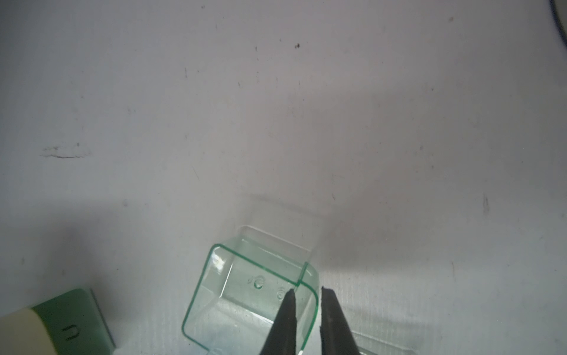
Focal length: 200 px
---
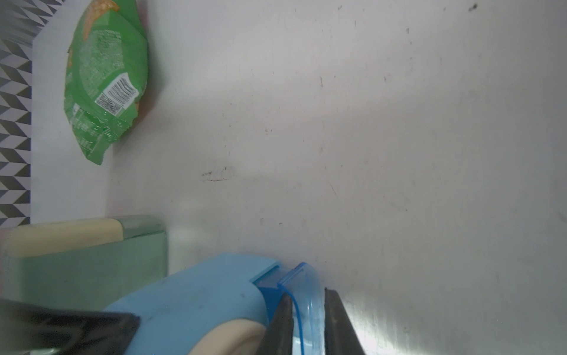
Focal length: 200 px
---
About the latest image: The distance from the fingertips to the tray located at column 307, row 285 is 1.6 cm.
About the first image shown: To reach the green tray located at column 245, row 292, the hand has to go left.
